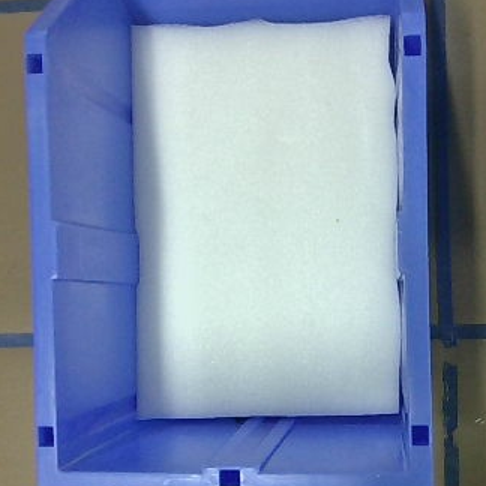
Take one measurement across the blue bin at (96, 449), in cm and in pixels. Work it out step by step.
Physical size: about 19.8 cm
Edges: (31, 223), (426, 215)
Apparent size = sqrt((426 - 31)^2 + (223 - 215)^2) = 395 px
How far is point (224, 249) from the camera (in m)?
0.447
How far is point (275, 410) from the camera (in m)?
0.444
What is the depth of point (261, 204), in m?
0.445
